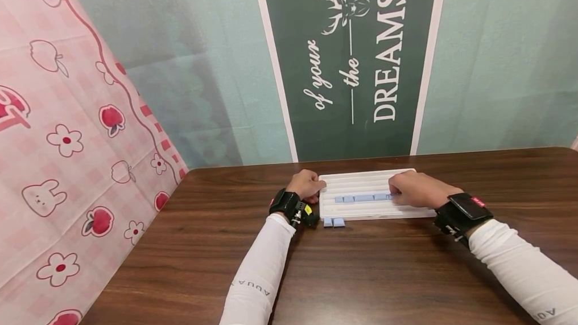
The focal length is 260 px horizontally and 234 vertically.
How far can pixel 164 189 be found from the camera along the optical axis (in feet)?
2.347

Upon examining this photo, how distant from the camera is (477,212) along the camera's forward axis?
0.385 m

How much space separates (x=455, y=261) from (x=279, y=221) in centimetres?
30.8

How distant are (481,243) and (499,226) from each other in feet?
0.122

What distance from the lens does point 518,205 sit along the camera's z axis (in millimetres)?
520

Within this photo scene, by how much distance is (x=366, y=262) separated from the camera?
458 millimetres

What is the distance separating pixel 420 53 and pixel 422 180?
29.5cm

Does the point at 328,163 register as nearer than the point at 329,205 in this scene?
No

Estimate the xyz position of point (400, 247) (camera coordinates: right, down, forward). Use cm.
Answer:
(20.3, 17.3, 47.6)

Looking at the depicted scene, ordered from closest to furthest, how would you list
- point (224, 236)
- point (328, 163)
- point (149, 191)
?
point (224, 236), point (149, 191), point (328, 163)

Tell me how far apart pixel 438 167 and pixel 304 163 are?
1.102ft

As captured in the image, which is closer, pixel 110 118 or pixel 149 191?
pixel 110 118

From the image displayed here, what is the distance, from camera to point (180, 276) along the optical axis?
1.599 feet

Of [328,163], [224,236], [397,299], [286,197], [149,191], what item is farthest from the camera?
[328,163]

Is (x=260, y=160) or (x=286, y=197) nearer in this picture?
(x=286, y=197)

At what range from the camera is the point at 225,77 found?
630 mm

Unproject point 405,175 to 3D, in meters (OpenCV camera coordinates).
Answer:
(0.220, 0.028, 0.504)

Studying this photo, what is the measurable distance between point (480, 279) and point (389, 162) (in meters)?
0.370

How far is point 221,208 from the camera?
0.641 m

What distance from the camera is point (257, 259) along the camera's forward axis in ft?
1.369

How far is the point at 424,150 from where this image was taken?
2.286 ft

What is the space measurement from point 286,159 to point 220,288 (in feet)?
1.399

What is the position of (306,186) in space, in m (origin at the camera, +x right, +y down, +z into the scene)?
(0.037, 0.057, 0.566)
